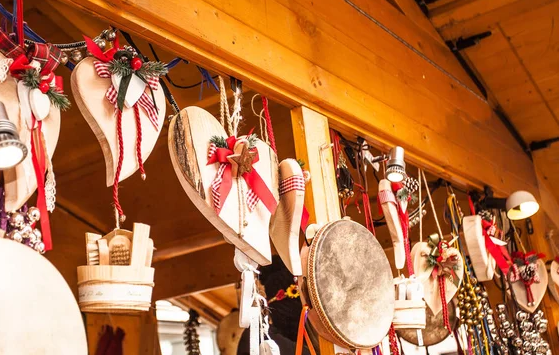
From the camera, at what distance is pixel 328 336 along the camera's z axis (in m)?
1.74

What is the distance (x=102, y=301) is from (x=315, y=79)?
110cm

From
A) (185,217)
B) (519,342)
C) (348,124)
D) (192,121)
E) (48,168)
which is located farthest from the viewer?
(185,217)

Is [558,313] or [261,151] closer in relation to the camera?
[261,151]

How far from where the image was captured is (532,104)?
3.63m

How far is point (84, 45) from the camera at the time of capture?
1.43 meters

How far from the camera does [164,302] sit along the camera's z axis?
4.17 m

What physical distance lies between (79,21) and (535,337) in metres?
2.38

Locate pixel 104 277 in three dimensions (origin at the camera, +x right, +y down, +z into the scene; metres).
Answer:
(-0.31, 0.18, 1.19)

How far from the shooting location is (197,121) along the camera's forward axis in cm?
154

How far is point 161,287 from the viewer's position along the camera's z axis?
13.2ft

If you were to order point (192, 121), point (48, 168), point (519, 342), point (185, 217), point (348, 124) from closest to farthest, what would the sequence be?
point (48, 168) < point (192, 121) < point (348, 124) < point (519, 342) < point (185, 217)

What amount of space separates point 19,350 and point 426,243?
5.71 feet

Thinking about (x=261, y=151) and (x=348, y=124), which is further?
(x=348, y=124)

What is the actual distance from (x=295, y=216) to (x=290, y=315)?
4.72ft

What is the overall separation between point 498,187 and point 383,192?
131 centimetres

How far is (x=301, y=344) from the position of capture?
170cm

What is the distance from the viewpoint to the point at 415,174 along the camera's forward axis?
3434 millimetres

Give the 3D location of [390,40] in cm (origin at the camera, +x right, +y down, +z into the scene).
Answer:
(45, -56, 278)

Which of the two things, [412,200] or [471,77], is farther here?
[471,77]

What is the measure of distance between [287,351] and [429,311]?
2.02 ft

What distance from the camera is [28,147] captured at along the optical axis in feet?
3.97

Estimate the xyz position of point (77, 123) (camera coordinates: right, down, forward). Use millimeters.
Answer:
(-881, -236, 2957)
